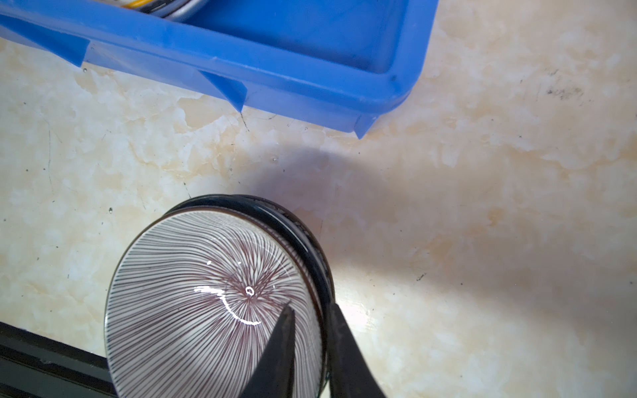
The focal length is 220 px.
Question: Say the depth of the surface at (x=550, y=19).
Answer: 0.178 m

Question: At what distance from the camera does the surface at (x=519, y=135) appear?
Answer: 0.177 m

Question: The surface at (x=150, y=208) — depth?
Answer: 0.198 m

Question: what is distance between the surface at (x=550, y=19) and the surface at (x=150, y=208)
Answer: 0.365 m

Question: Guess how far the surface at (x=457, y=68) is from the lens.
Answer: 0.182 m

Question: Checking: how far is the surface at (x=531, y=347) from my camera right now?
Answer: 0.171 m

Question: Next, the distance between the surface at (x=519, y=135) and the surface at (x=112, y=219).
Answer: 0.351 m

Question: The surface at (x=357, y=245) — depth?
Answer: 0.184 m

